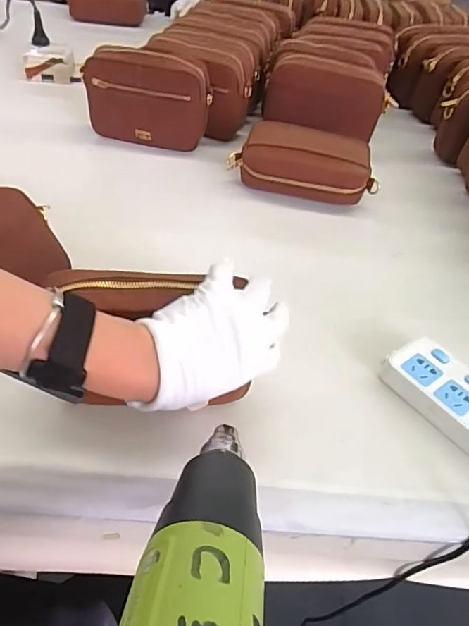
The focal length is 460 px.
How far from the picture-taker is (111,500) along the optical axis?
0.372 m

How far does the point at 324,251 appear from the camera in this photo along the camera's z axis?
65.1cm

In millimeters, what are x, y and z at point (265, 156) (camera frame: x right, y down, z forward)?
(43, -224, 717)

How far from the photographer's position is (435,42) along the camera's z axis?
97.9 centimetres

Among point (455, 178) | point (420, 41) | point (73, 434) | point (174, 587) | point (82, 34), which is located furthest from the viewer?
point (82, 34)

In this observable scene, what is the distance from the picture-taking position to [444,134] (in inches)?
34.64

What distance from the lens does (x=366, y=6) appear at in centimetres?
114.7

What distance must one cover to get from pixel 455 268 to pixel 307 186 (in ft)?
0.786

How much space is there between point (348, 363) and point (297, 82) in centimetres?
53.1

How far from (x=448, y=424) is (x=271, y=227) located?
0.355 metres

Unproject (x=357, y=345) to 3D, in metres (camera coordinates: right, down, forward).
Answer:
(0.140, 0.040, 0.538)

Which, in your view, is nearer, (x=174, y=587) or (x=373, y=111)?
(x=174, y=587)

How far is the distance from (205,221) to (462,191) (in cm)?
45.7

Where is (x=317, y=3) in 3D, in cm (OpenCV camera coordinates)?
(17.7, -66.0, 111.9)

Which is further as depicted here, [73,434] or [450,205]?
[450,205]

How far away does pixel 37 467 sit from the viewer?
38.0 cm

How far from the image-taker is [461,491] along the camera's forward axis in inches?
16.41

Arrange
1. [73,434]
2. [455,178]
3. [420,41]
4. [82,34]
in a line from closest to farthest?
[73,434]
[455,178]
[420,41]
[82,34]

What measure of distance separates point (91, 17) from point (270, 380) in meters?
1.210

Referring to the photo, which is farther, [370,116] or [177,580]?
[370,116]

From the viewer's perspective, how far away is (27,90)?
94.9 cm

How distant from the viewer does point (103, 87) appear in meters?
0.757

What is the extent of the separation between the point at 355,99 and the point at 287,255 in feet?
1.139
